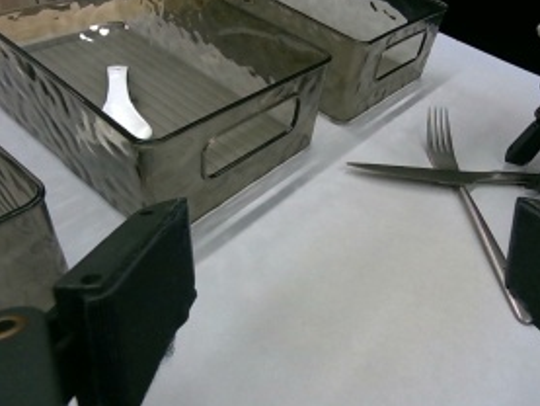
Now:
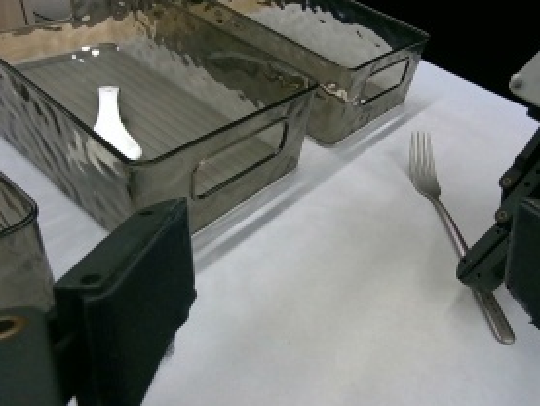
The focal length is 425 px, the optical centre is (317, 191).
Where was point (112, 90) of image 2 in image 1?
[120, 69]
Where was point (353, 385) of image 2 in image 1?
[369, 366]
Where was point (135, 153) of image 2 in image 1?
[144, 132]
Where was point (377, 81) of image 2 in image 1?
[393, 54]
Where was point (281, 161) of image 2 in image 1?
[294, 139]
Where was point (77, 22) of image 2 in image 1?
[84, 0]
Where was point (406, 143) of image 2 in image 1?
[423, 119]
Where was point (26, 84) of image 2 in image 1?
[33, 65]
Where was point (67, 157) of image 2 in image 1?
[76, 137]
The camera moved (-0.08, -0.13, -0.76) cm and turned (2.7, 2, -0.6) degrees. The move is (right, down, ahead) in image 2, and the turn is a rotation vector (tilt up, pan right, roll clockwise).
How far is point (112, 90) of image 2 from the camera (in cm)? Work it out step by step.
Same point in image 1: (120, 69)
Lens distortion: small
With the camera's turn undone = (120, 69) rotated by (-2.7, -2, 0.6) degrees = (105, 86)
Shift in x = 105 - 112 = -7 px, too small to triangulate
Depth by eye ≈ 34.7 cm
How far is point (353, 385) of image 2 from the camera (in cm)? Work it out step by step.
Same point in image 1: (369, 366)
Lens distortion: small
With the camera's turn undone = (369, 366) rotated by (-2.7, -2, 0.6) degrees = (353, 390)
Shift in y = 390 - 385 = 5 px, too small to triangulate
Depth by eye ≈ 22.2 cm
